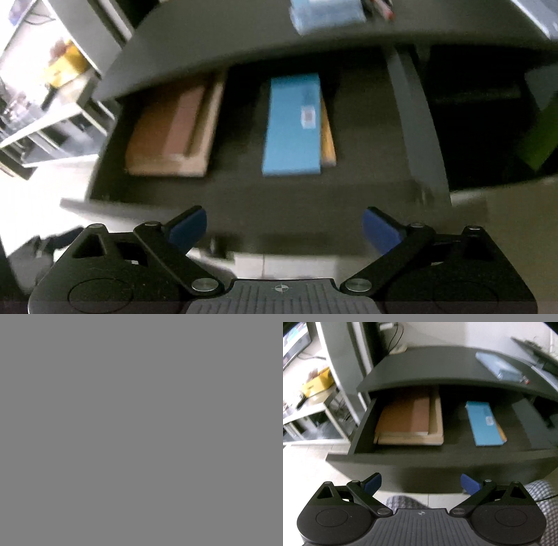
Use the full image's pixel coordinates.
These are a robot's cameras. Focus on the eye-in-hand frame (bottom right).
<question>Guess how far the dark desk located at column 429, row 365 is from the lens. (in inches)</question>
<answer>The dark desk located at column 429, row 365 sits about 13.4 inches away.</answer>
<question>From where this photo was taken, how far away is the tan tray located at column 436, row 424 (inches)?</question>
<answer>About 13.6 inches from the camera.</answer>
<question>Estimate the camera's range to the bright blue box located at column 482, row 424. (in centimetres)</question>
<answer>35.2 centimetres.</answer>
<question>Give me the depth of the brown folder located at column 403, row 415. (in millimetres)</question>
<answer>It's roughly 360 millimetres from the lens.</answer>
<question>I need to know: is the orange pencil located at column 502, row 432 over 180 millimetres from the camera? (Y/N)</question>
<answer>Y</answer>
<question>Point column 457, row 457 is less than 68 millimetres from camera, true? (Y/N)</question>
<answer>N</answer>
